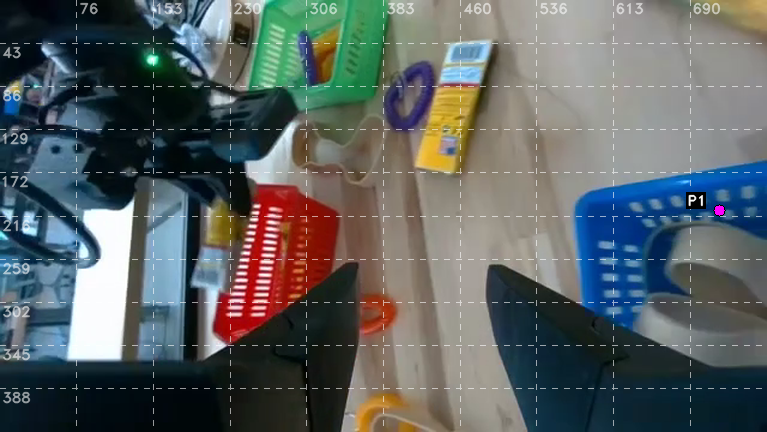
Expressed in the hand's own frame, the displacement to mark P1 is 5 inches to the right, 0 inches up and 2 inches forward.
